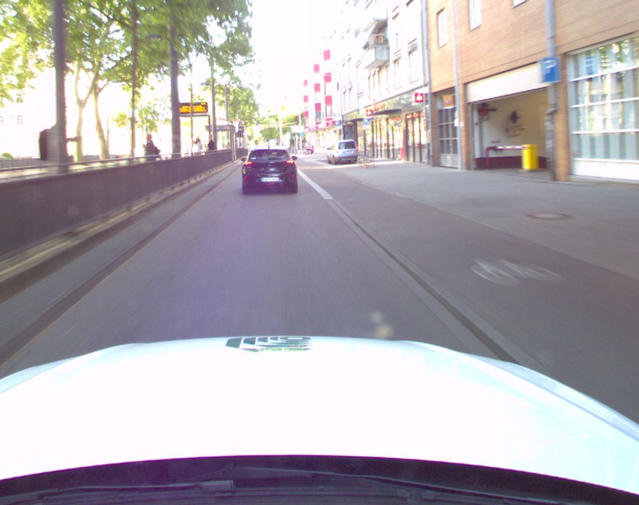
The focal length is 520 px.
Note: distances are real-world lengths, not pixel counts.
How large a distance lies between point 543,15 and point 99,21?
13853mm

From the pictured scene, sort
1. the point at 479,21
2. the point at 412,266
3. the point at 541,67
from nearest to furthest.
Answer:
the point at 412,266
the point at 541,67
the point at 479,21

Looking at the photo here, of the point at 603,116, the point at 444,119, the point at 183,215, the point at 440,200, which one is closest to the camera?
the point at 183,215

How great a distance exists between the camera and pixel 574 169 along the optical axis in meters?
16.6

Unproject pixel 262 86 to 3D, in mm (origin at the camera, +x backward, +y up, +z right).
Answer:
(-42433, 13830, -4909)

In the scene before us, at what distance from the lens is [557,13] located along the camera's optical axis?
15799 millimetres

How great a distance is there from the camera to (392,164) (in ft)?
106

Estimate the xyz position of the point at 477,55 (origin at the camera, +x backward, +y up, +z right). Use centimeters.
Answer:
(-2147, 816, 662)

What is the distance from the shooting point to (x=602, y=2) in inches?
544

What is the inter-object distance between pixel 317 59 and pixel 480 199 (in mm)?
63236

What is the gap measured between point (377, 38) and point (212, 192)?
2644 cm

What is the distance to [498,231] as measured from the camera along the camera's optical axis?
28.6 ft

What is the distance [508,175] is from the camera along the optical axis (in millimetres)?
21151

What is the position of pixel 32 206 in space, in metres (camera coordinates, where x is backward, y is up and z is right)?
(-5.32, 0.46, -3.10)

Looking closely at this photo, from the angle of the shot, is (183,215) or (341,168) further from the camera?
(341,168)

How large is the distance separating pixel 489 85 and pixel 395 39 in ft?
46.9

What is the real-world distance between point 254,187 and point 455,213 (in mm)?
6147

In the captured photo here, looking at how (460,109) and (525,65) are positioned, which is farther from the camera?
(460,109)

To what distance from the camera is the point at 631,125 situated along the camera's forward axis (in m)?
13.8

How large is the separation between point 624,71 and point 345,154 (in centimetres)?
2088

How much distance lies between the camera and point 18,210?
197 inches

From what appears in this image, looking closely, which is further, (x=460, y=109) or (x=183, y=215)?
(x=460, y=109)

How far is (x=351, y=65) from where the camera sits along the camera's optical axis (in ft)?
160
